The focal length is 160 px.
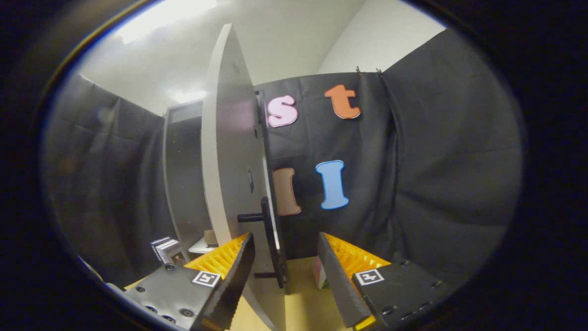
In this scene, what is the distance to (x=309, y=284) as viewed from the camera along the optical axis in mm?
556

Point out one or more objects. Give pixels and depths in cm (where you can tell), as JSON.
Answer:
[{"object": "floor", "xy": [300, 303]}, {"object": "pale low shelf", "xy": [200, 249], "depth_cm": 44.7}, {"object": "black bar handle", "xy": [269, 242]}, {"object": "small white box", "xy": [167, 249], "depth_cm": 50.8}, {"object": "shoe cabinet", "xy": [184, 184], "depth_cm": 54.7}]

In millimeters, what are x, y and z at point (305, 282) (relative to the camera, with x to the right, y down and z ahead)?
(60, 628, 571)

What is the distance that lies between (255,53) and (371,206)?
2054 mm

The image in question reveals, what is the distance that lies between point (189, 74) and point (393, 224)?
2.682 meters

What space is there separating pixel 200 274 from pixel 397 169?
3.301 feet

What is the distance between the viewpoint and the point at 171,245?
551mm

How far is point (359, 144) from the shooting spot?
86.7 cm

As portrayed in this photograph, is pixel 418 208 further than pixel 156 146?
No

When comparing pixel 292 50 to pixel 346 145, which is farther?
pixel 292 50

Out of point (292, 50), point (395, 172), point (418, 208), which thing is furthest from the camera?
point (292, 50)

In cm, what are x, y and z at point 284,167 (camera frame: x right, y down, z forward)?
(-5.4, 1.6, 90.4)

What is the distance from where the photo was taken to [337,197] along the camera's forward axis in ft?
2.851

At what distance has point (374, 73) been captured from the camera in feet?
2.765

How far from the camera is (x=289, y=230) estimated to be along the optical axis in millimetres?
896

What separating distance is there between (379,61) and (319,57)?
3.591ft

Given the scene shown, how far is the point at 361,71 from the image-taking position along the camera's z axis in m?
0.954

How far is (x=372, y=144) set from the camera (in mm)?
838
